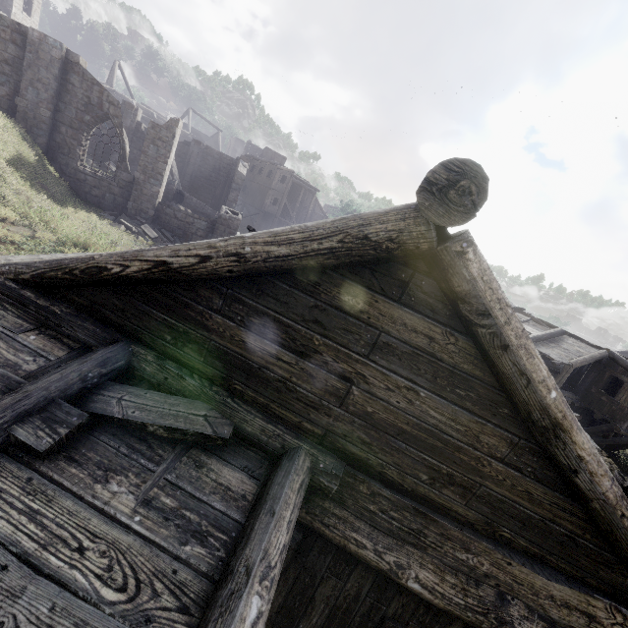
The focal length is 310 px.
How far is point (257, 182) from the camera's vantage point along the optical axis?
132 ft

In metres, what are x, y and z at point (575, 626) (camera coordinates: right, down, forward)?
(2.42, 2.89, 2.91)

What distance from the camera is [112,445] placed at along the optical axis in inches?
106

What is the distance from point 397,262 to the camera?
2.61 m

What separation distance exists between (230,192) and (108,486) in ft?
85.1

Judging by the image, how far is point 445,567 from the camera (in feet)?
10.1

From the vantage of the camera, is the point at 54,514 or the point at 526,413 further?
the point at 526,413

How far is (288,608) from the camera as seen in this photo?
3513 mm

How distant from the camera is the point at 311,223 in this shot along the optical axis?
2.66 m

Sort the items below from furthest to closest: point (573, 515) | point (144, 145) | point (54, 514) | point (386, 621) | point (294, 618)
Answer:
point (144, 145)
point (294, 618)
point (386, 621)
point (573, 515)
point (54, 514)

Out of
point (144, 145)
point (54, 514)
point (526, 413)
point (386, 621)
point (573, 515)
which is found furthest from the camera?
point (144, 145)

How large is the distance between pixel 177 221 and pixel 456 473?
19944 mm

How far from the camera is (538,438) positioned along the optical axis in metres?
2.65

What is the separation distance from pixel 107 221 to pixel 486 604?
19395 mm

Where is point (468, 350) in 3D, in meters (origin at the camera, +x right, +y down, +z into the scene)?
(1.30, 0.30, 2.65)

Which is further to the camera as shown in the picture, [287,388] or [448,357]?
[287,388]

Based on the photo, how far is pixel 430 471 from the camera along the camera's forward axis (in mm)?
3046

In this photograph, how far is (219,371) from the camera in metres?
3.36

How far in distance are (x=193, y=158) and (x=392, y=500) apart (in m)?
38.5

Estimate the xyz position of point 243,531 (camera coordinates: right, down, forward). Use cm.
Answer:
(-55, 170, 246)

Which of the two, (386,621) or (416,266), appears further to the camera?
(386,621)

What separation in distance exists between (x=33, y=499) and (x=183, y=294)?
6.27ft

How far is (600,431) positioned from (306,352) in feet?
67.6
